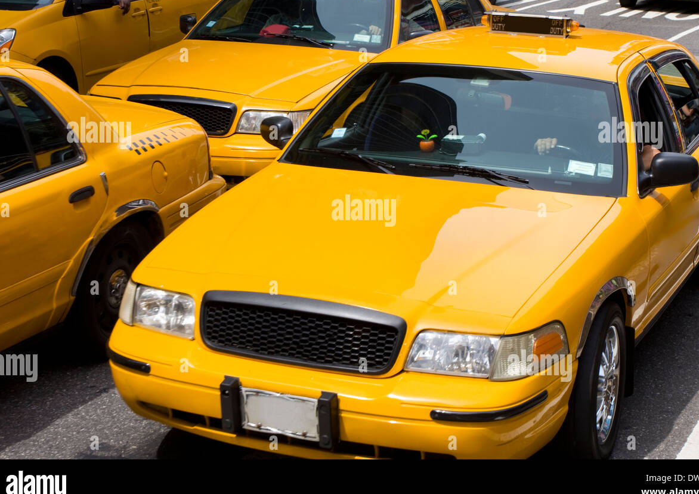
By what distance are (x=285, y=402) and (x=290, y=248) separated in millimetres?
662

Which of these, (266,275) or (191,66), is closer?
(266,275)

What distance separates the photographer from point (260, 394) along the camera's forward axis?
3410 mm

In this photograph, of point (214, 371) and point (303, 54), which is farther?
point (303, 54)

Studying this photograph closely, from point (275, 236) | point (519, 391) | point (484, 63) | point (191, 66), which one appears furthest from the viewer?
point (191, 66)

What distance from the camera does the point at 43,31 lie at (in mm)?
8289

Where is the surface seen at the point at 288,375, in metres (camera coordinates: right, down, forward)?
(-0.21, 0.45, 3.40)

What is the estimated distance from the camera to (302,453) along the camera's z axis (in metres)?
3.47

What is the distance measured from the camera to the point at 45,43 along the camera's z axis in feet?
27.2

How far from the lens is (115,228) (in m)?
4.94

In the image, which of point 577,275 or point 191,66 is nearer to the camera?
point 577,275

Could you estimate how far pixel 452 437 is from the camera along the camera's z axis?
10.6 feet

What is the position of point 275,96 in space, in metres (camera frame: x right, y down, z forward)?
(-0.54, -1.10, 7.10)

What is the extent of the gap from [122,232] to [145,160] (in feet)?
1.36

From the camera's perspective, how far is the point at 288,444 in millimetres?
3473

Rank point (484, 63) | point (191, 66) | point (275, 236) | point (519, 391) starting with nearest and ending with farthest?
point (519, 391)
point (275, 236)
point (484, 63)
point (191, 66)

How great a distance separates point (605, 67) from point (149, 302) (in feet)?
8.16

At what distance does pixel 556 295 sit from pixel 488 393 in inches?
19.1

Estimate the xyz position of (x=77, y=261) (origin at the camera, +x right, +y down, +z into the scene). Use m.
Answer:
(-1.30, 0.07, 4.65)

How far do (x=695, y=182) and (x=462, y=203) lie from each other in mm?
1523

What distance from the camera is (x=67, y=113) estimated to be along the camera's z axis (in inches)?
187

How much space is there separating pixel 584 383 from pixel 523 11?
14766 mm

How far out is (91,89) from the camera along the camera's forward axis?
7676mm
